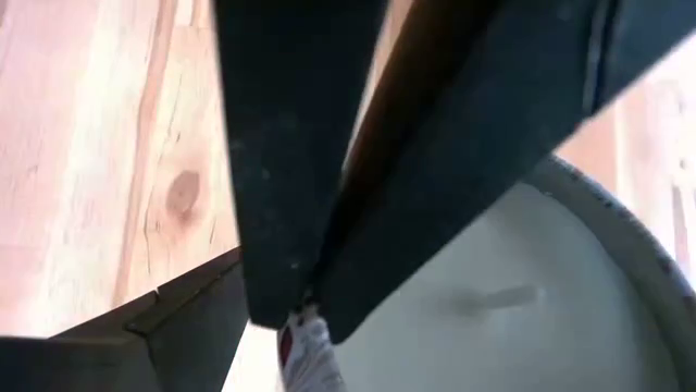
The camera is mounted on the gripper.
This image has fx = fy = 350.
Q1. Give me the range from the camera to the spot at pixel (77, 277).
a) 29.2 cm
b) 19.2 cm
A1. b)

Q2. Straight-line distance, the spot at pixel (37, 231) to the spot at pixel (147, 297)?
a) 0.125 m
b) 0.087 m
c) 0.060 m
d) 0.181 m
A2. d)

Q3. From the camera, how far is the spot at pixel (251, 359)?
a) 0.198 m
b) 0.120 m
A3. a)

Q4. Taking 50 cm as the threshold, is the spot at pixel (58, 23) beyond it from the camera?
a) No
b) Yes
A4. a)

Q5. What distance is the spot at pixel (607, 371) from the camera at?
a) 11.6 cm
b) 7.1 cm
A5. b)

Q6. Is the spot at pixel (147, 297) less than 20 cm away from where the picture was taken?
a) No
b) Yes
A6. b)

